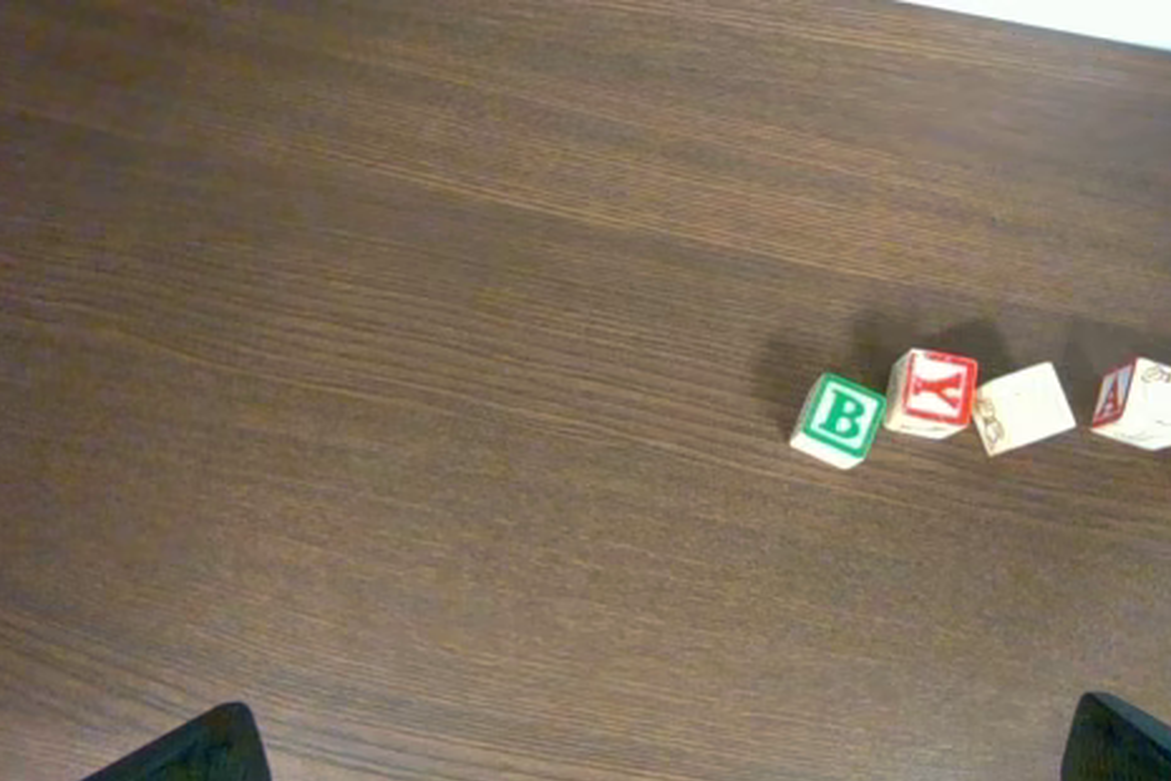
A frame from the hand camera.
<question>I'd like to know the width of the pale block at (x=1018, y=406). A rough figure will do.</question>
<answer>4cm</answer>
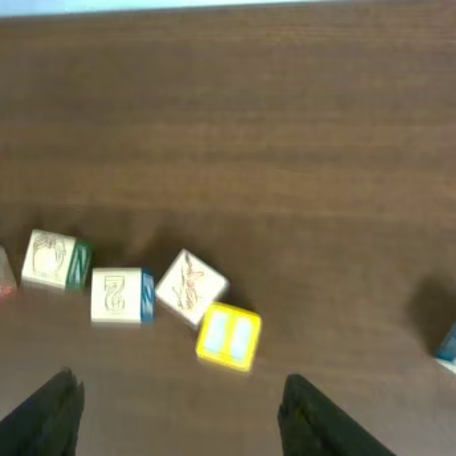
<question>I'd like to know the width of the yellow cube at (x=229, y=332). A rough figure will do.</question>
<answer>3cm</answer>
